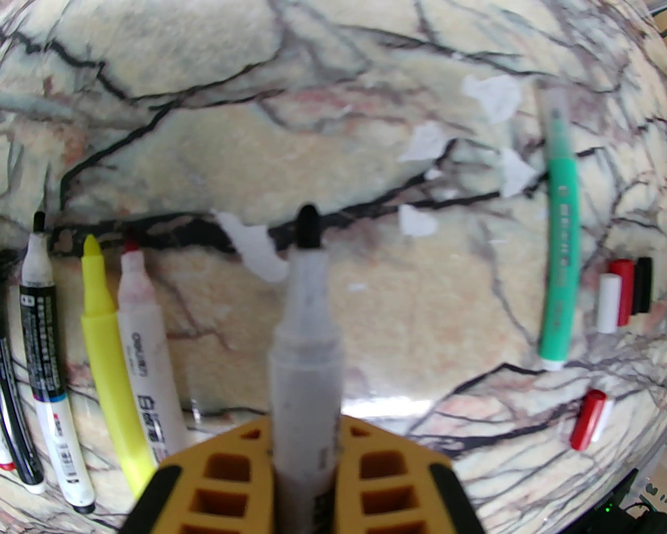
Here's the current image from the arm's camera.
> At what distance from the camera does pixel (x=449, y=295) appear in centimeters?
12.3 centimetres
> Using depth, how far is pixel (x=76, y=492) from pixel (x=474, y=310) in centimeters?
18.4 centimetres
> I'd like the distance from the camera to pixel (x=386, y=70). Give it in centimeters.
11.5 centimetres
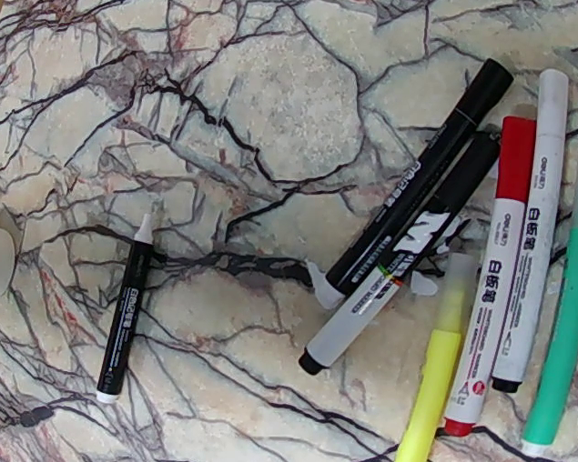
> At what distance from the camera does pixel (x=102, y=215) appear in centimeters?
44.2 centimetres
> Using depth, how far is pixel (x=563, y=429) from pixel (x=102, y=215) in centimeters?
34.8 centimetres
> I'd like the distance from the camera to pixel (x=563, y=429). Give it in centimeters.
23.9 centimetres
